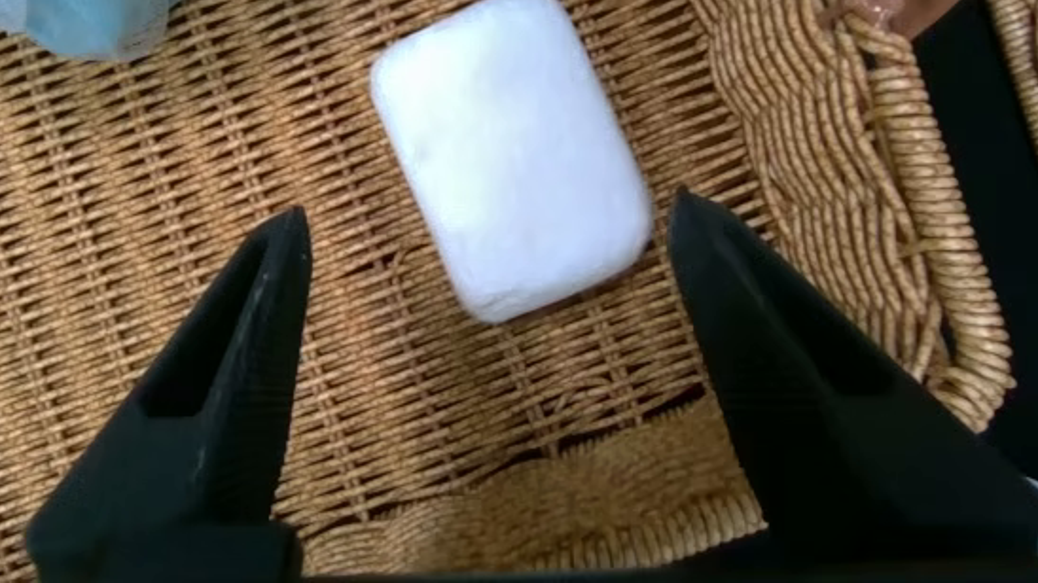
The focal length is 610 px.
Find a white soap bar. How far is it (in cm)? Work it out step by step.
Position in the image: (508, 148)
Edge pixels: (451, 15), (575, 294)
Size in pixels = sqrt((575 - 451)**2 + (294 - 15)**2) = 305 px
Physical size ~ 8.0 cm
Depth = focal length * physical size / size in pixels = 610 * 8.0 / 305 = 16.0 cm
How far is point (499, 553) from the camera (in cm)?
14.8
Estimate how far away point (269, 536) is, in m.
0.06
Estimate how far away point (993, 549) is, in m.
0.06
